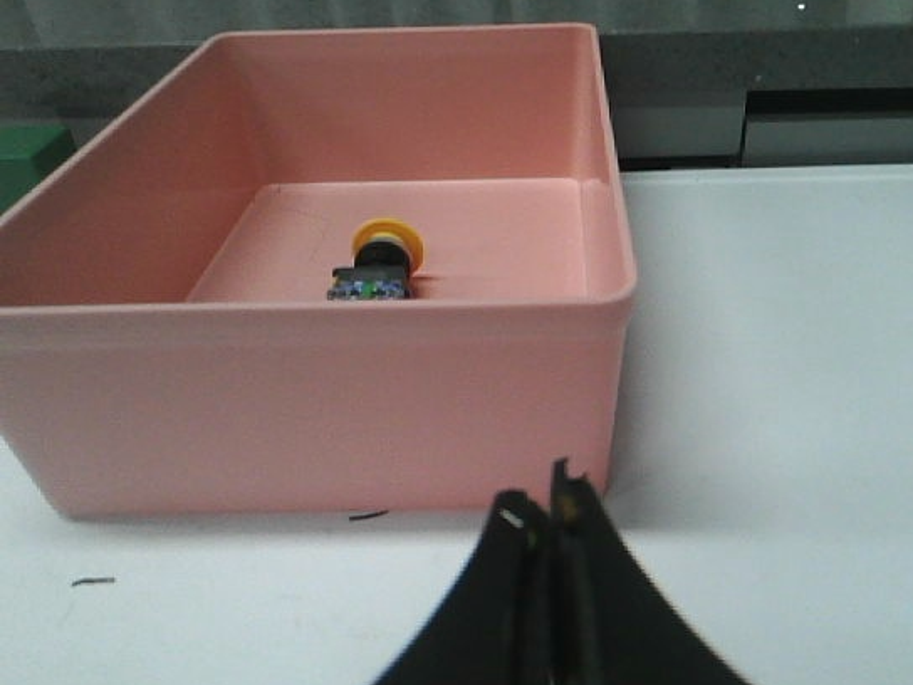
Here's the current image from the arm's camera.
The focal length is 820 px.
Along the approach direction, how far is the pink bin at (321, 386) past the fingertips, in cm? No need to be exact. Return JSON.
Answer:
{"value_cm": 16}
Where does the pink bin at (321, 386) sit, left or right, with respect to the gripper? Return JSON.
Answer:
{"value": "left"}
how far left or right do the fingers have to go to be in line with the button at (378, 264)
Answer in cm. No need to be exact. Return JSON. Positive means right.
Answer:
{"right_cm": -8}
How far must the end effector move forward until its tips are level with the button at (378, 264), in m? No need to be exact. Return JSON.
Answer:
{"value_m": 0.31}
